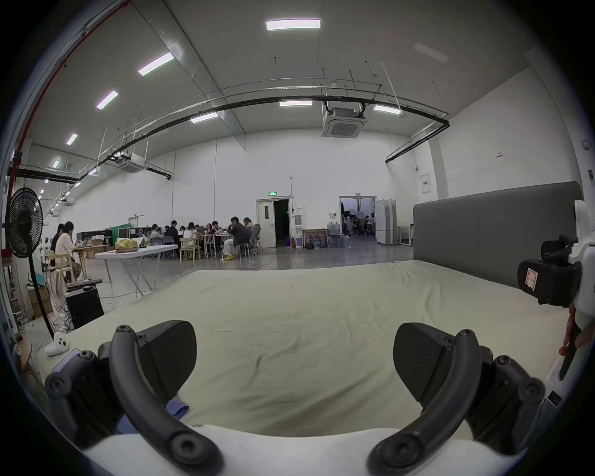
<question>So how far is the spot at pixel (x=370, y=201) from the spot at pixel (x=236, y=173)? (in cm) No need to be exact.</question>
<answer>Just about 628 cm.</answer>
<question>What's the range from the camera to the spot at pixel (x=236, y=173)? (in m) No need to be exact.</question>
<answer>Looks like 7.21 m.</answer>
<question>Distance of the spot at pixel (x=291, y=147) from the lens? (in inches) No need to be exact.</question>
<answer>Roughly 283 in.</answer>
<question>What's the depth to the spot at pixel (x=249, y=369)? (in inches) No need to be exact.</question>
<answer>Close to 13 in.</answer>
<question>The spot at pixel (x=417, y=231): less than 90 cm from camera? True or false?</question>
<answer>false</answer>
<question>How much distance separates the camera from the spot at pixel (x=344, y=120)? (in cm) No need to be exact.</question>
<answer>347 cm from the camera.</answer>
